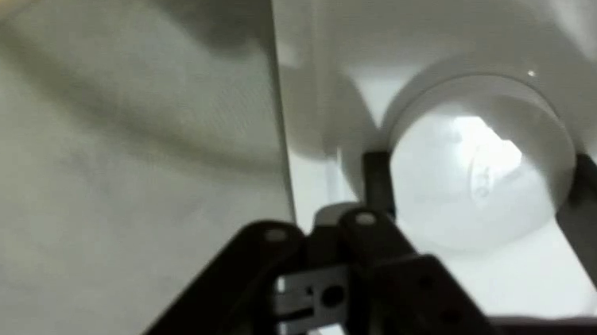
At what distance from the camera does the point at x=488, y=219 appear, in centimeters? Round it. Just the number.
15

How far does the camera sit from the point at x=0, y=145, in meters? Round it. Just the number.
0.21

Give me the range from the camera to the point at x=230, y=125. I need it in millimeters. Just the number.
200

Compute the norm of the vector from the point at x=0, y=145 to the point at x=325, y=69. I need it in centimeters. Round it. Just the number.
12

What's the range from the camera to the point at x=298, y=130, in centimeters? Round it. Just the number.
16

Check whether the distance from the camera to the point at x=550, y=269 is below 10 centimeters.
No

